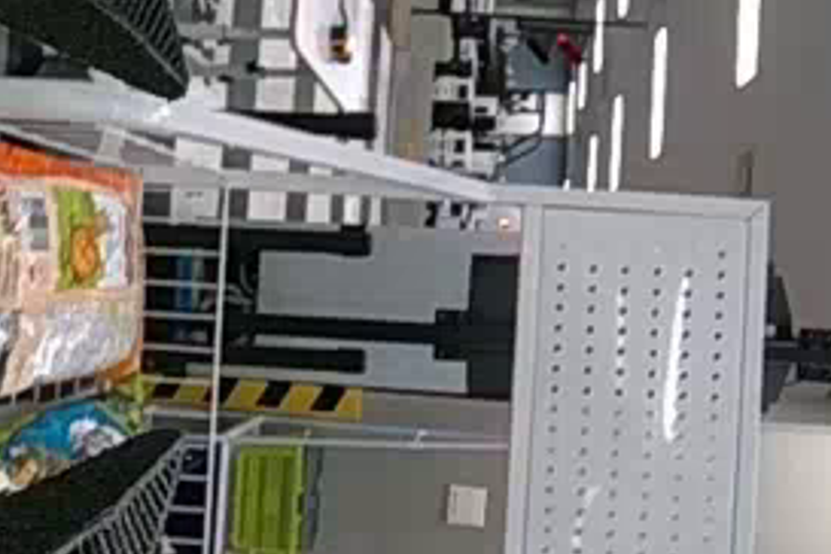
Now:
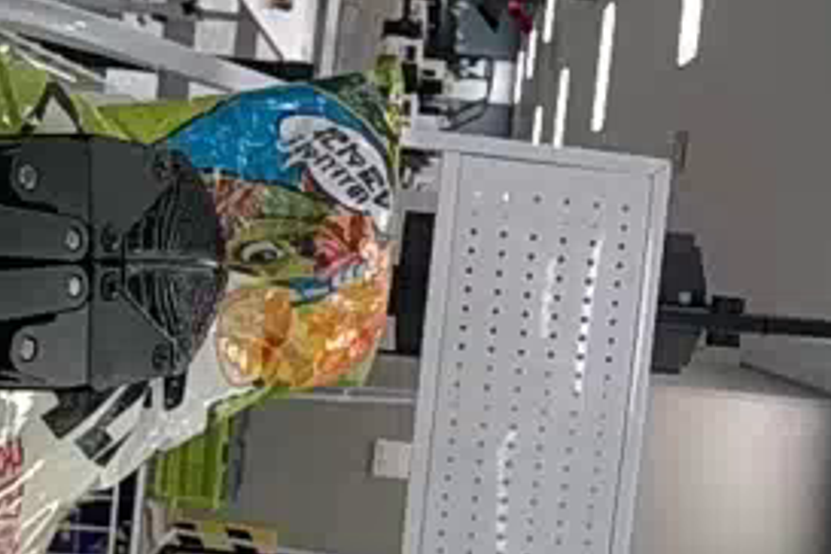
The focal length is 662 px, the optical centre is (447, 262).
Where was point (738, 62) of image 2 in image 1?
[802, 79]
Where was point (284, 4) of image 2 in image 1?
[343, 57]
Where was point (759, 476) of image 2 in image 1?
out of view
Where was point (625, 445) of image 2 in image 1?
[738, 511]
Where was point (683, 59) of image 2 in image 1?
[742, 80]
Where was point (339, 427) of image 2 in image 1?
[411, 474]
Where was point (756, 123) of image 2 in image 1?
[826, 141]
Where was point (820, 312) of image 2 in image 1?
out of view
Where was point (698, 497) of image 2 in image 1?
[794, 541]
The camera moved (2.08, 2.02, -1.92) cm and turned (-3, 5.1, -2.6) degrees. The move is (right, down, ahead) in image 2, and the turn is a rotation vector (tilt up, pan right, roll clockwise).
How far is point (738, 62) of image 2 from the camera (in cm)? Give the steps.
Match in image 1: (802, 79)
Lens distortion: small
Without the rotation = (802, 79) rotated by (3, -5.1, 2.6) degrees = (742, 65)
Disparity in x = 742 - 738 = 4 px, too small to triangulate
Depth ≈ 352.6 cm
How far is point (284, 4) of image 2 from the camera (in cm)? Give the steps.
Match in image 1: (343, 57)
Lens distortion: small
Without the rotation = (343, 57) rotated by (3, -5.1, 2.6) degrees = (290, 8)
Disparity in x = 290 - 284 = 6 px, too small to triangulate
Depth ≈ 162.3 cm
